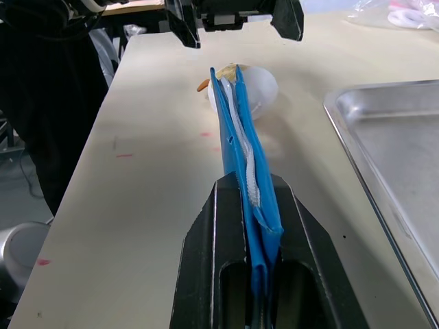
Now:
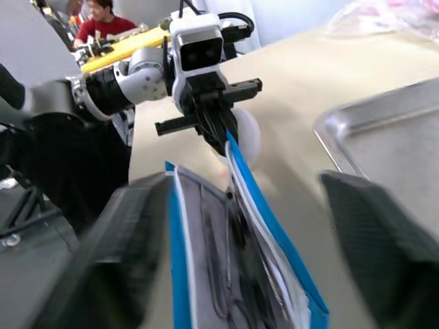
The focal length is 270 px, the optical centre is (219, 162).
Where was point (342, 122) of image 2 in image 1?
[356, 104]
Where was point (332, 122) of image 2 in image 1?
[345, 101]
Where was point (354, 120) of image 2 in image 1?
[369, 105]
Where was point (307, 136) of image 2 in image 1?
[313, 111]
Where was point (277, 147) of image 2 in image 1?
[277, 115]
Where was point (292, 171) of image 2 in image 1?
[289, 144]
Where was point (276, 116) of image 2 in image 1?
[281, 85]
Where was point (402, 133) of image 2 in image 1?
[422, 130]
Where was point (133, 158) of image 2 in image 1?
[110, 97]
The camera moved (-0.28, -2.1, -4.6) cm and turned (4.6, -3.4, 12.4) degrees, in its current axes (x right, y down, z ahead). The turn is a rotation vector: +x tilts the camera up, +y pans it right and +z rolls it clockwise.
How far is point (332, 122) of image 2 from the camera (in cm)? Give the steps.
Same point in image 1: (345, 101)
Lens distortion: small
Corrected for the turn = (345, 101) rotated by (-4.6, 3.4, -12.4) degrees = (348, 94)
Disparity in y = 94 - 122 = -28 px
Pixels from centre = 94 - 162 = -68 px
Depth = (focal length * move down - pixels from centre * move ahead) / disparity = (270 * (-2.1) - (-68) * (-4.6)) / (-28) = (-567 - 312.8) / (-28) = -879.8 / (-28) = 31.4 cm
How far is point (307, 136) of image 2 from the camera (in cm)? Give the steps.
Same point in image 1: (313, 111)
Lens distortion: small
Corrected for the turn = (313, 111) rotated by (-4.6, 3.4, -12.4) degrees = (319, 111)
Disparity in y = 111 - 136 = -25 px
Pixels from centre = 111 - 162 = -51 px
Depth = (focal length * move down - pixels from centre * move ahead) / disparity = (270 * (-2.1) - (-51) * (-4.6)) / (-25) = (-567 - 234.6) / (-25) = -801.6 / (-25) = 32.1 cm
